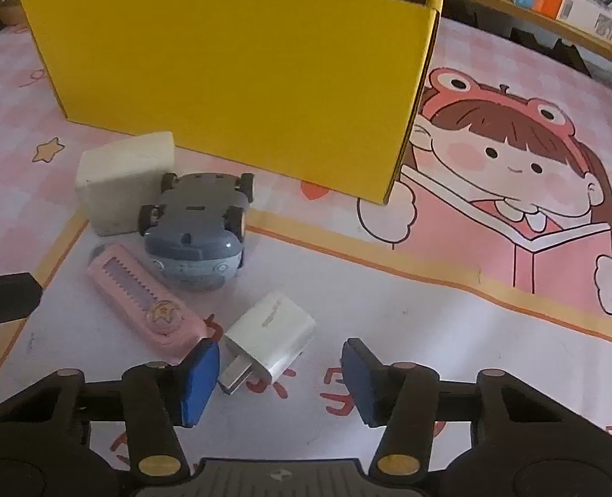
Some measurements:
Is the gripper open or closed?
The gripper is open.

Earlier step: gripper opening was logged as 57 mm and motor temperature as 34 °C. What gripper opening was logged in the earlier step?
57 mm

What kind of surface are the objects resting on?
A cartoon-printed table covering

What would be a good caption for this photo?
A robot gripper reaches toward small items on a cartoon-printed surface beside a yellow box.

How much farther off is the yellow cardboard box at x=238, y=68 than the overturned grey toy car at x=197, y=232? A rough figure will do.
26 mm

